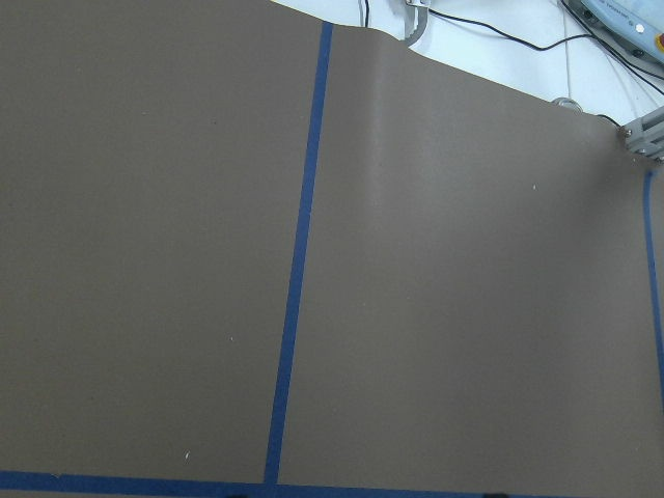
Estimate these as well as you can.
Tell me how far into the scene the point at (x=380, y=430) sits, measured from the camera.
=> roughly 37.5 cm
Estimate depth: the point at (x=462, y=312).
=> roughly 42.7 cm
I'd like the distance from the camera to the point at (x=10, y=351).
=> roughly 30.2 cm
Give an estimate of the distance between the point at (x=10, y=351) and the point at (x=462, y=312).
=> roughly 34.2 cm
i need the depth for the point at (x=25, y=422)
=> roughly 29.6 cm
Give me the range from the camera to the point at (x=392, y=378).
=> roughly 38.9 cm
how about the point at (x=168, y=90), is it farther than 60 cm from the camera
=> no
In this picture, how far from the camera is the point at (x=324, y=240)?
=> roughly 39.7 cm
